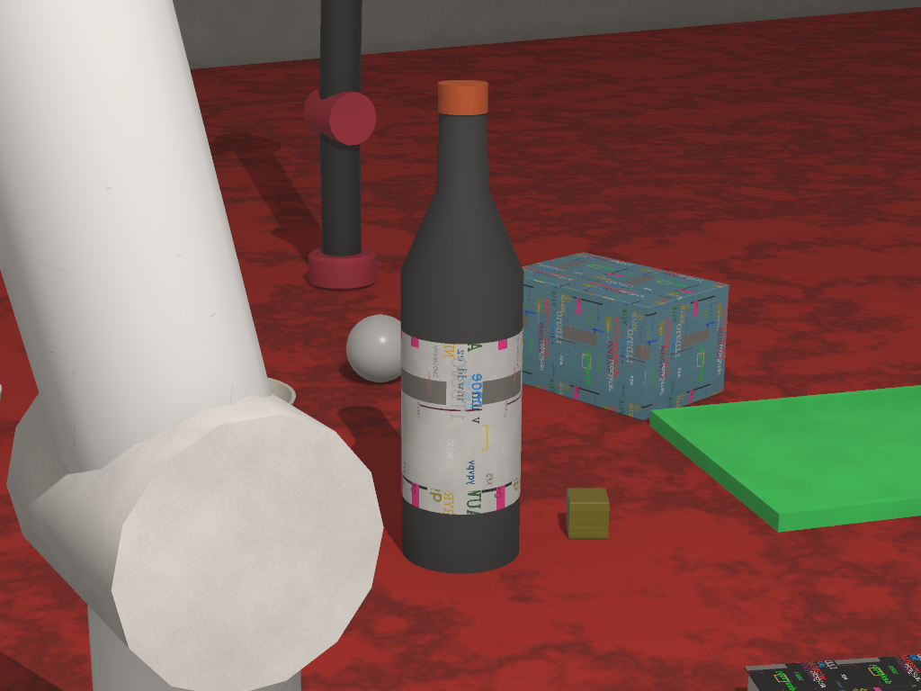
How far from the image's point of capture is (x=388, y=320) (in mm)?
1355

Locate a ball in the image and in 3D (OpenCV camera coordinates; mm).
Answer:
(376,348), at (-71, 3, 1342)

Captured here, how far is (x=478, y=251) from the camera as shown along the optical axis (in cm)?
95.2

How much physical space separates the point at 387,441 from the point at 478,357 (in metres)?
0.29

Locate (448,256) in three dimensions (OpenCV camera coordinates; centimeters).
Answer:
(-0.7, -5.3, 95.1)

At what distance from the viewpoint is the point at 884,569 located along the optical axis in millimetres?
1009

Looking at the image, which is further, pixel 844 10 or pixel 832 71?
pixel 844 10

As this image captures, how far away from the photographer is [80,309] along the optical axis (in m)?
0.51

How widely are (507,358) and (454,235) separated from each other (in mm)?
83

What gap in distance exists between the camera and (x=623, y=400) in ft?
4.24

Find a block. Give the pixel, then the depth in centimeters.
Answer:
(587, 514), 104.8 centimeters

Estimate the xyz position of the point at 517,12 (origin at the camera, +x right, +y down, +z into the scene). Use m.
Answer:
(0.147, -0.857, 4.109)

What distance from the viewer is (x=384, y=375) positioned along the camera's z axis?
135.4 centimetres

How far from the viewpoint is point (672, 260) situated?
5.939 ft

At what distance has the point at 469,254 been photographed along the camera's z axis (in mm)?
951

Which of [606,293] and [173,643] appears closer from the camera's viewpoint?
[173,643]

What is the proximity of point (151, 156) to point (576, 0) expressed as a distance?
12.631 ft

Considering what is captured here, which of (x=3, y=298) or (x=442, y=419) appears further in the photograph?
(x=3, y=298)

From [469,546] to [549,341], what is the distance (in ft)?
1.22
